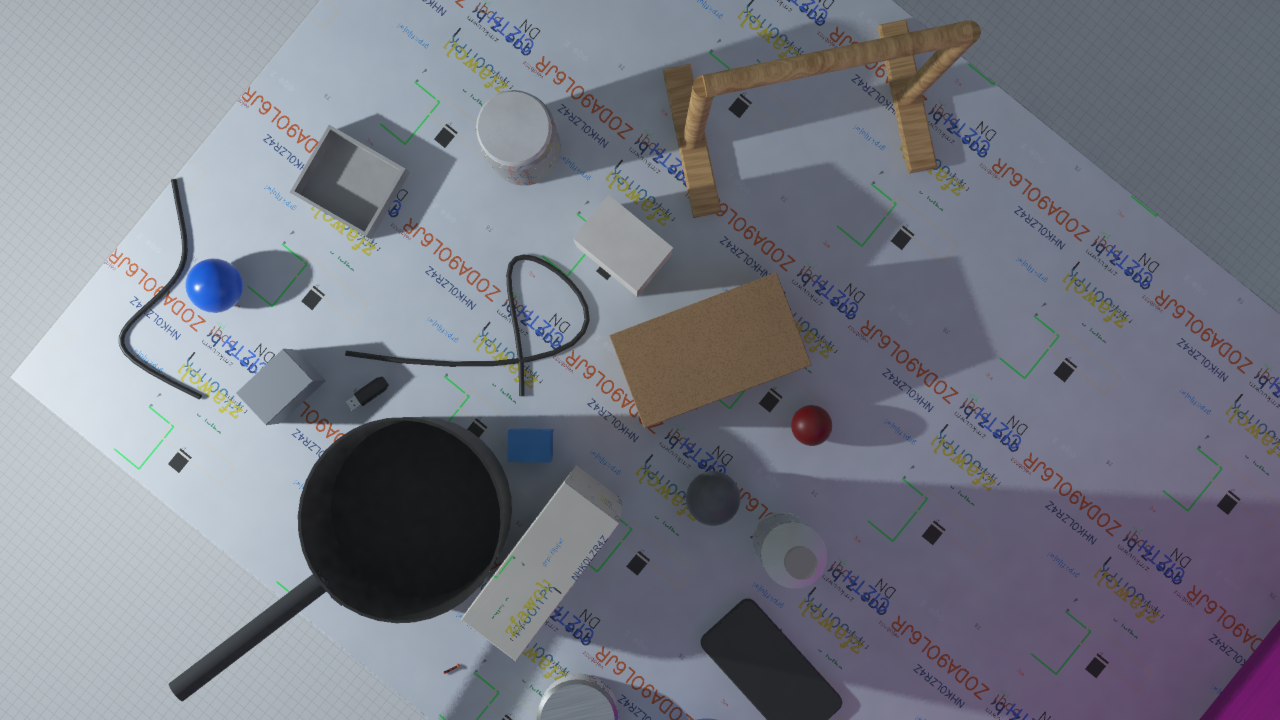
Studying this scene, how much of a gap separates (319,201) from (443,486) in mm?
329

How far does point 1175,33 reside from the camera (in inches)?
83.53

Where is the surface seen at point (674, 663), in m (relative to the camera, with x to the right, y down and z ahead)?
(0.036, 0.321, 1.371)

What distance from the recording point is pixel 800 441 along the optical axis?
134.7cm

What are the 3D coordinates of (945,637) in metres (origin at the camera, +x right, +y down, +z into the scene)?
(0.323, 0.294, 1.372)

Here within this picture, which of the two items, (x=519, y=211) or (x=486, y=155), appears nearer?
(x=486, y=155)

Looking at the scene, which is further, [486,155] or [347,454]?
[347,454]

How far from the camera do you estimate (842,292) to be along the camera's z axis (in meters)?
1.38

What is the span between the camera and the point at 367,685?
2105mm

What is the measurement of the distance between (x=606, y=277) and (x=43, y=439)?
47.56 inches

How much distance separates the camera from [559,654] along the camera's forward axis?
4.497 ft

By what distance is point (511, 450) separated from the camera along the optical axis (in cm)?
132.8

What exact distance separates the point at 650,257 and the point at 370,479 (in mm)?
382

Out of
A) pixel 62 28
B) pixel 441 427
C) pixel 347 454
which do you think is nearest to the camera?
pixel 441 427

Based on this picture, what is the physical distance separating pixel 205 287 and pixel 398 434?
0.809 feet

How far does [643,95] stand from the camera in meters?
1.38

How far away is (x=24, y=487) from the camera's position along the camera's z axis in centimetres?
210.8

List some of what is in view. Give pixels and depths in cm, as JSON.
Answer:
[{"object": "box", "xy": [545, 563], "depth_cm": 115.5}, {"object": "tray", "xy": [350, 182], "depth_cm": 137.4}]
